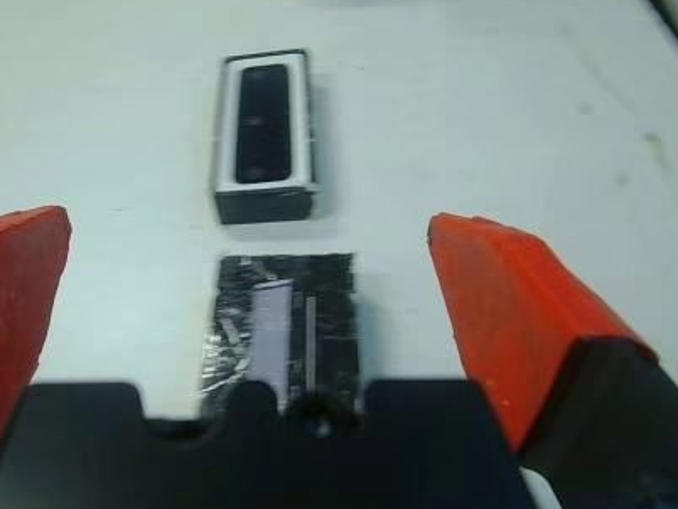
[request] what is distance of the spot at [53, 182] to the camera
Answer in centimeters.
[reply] 25.6
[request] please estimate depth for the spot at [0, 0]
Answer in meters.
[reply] 0.375
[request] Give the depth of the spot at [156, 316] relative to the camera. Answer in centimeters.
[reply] 20.9
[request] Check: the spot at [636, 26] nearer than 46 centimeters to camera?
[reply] Yes.
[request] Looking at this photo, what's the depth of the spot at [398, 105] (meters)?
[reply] 0.288
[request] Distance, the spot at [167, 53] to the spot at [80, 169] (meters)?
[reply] 0.109
